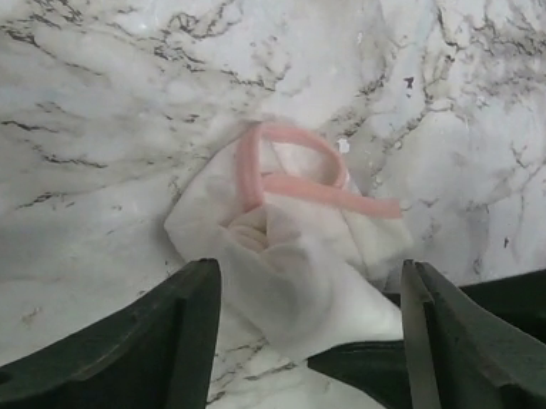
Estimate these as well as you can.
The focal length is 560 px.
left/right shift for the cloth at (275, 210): left 0.5 inches
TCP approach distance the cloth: 1.6 inches
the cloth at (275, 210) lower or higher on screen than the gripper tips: higher
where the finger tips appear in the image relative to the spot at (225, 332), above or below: above
